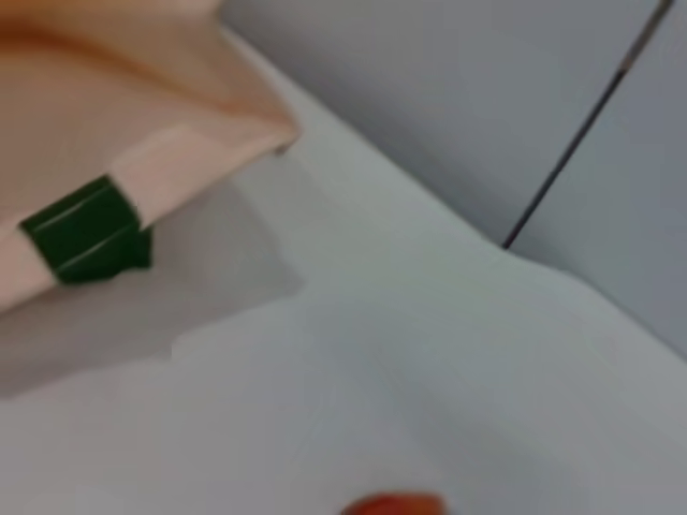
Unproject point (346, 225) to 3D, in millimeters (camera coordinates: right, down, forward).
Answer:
(-3, -18, 358)

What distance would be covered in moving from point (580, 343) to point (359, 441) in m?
0.140

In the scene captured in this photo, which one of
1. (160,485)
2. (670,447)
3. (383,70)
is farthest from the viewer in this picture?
(383,70)

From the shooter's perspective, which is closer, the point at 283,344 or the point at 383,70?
the point at 283,344

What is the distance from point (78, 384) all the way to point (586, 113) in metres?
0.273

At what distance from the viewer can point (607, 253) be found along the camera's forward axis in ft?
1.215

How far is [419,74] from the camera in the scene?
0.400 metres

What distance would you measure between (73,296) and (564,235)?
10.53 inches

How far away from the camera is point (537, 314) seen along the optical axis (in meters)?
0.350

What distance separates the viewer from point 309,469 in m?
0.261

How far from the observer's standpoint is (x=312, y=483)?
0.257 m

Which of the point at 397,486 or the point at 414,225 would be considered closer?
the point at 397,486

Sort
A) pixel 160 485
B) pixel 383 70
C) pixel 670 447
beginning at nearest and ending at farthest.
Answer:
pixel 160 485, pixel 670 447, pixel 383 70

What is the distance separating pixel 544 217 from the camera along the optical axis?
38.8 cm

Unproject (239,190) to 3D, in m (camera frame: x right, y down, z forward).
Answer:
(-0.061, -0.038, 0.356)

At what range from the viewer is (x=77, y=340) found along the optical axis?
0.896ft

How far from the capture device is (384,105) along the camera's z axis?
0.431m

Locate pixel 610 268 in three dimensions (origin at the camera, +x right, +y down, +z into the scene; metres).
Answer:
(0.148, 0.006, 0.373)

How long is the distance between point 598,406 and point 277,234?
0.596 ft

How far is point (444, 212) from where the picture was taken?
1.273ft

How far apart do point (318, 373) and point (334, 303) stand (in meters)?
0.042

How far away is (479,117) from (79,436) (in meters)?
0.270

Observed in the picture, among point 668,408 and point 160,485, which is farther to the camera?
point 668,408
